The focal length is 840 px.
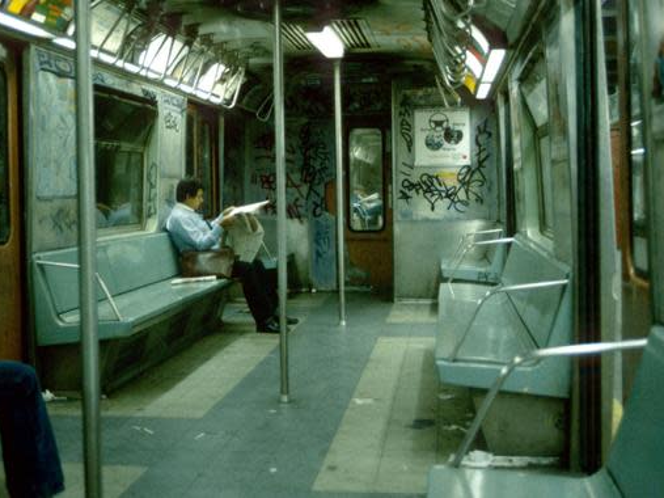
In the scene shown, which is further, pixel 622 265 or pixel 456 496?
pixel 622 265

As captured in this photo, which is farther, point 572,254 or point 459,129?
point 459,129

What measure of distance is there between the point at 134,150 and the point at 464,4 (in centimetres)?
367

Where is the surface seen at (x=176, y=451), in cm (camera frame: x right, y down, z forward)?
(-83, 108, 454)

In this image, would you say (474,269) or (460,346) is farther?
(474,269)

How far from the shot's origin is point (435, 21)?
21.6ft

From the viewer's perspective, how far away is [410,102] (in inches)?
396

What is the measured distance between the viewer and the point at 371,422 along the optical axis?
5.02 metres

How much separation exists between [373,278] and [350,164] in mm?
1548

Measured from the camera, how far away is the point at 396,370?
6.41m

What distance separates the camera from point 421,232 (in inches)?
395

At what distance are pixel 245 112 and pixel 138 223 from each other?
3.68 m

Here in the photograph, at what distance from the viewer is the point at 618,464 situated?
248 cm

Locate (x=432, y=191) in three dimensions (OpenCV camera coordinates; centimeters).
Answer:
(121, -68, 1006)

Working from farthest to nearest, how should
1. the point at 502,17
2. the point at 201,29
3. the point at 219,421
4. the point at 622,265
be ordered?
the point at 201,29, the point at 502,17, the point at 219,421, the point at 622,265

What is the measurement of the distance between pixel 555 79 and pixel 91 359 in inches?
128

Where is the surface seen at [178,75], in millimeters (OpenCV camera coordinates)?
(-1464, -1659, 8107)

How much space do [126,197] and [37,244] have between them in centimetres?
207

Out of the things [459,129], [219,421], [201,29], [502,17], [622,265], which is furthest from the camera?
[459,129]

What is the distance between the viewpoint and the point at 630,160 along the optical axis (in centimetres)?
371

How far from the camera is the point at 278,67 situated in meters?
5.28

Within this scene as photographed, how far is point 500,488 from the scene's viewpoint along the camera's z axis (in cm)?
256

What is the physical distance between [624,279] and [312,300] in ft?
21.7
